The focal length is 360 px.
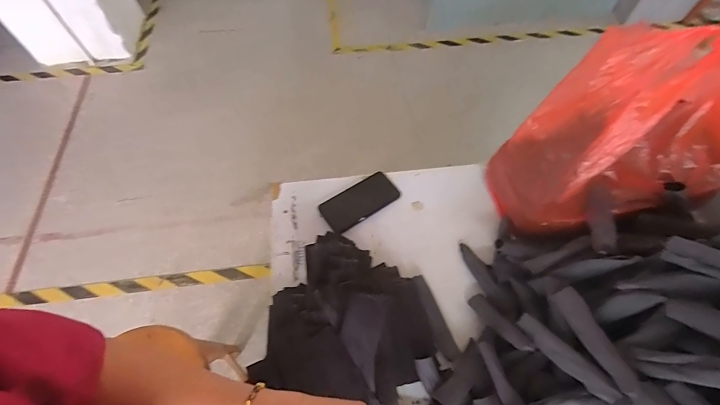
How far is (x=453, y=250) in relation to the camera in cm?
71.5

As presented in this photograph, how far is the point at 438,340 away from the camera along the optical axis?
2.038 feet

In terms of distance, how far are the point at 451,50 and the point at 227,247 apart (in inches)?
68.85

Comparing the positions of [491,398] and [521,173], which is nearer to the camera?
[491,398]

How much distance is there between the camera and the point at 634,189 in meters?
0.64

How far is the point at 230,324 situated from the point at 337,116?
1.26m

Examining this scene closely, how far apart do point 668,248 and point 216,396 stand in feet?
1.93

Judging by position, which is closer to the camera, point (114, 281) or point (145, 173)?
point (114, 281)

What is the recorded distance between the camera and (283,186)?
78.6 cm

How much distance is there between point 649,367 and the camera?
0.44m

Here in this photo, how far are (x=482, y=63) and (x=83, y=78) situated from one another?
2339 millimetres

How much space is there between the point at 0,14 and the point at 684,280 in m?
3.01

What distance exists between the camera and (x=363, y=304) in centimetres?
60.0

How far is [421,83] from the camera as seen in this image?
2175 mm

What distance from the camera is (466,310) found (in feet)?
2.13

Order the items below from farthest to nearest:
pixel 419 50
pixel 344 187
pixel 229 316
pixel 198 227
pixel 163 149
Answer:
pixel 419 50 → pixel 163 149 → pixel 198 227 → pixel 229 316 → pixel 344 187

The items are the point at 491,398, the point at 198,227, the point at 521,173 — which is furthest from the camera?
the point at 198,227

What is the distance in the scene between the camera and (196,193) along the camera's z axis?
5.843 feet

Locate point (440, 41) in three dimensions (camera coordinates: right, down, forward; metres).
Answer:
(0.539, -1.081, 2.437)

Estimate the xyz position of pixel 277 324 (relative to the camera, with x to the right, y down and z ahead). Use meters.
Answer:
(-0.136, 0.202, 0.604)

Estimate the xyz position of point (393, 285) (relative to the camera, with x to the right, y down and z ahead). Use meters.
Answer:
(0.059, 0.146, 0.640)

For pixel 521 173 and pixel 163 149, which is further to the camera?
pixel 163 149

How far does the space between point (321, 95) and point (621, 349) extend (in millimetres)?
1989
